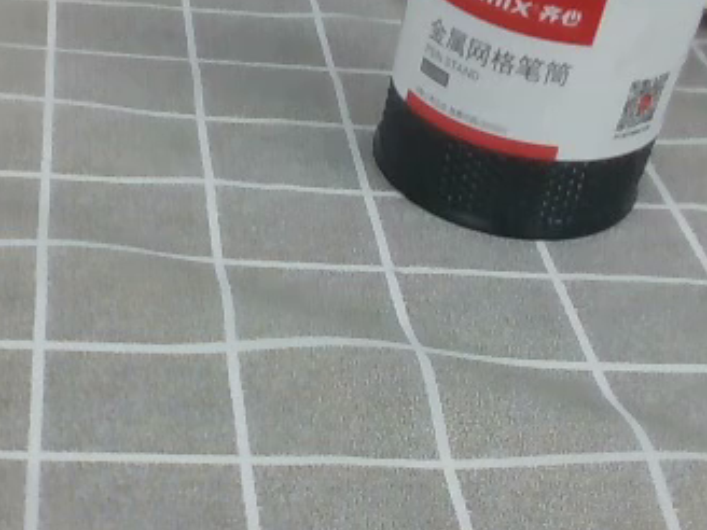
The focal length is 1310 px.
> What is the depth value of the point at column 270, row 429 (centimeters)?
30.4
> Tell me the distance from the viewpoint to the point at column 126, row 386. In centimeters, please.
31.1
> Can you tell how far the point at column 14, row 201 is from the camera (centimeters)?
37.3
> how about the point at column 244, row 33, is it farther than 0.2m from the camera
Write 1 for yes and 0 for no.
1
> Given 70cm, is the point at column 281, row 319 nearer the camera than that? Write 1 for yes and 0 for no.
1
